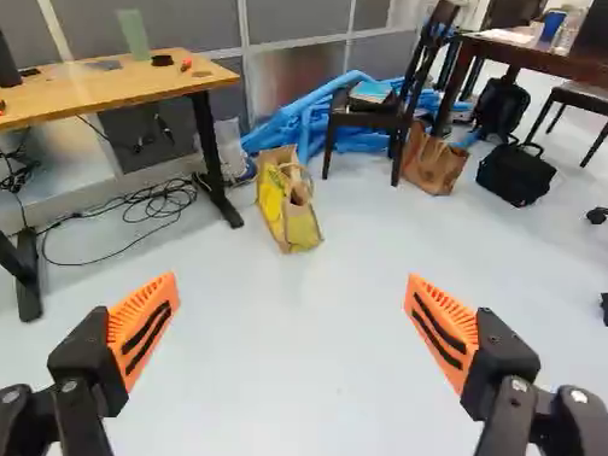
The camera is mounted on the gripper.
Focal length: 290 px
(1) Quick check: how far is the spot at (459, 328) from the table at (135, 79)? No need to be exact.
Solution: 1.2 metres or so.
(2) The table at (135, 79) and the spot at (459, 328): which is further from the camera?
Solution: The table at (135, 79) is farther.
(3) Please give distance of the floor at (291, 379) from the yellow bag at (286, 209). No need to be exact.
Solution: Straight line: 0.6 metres.
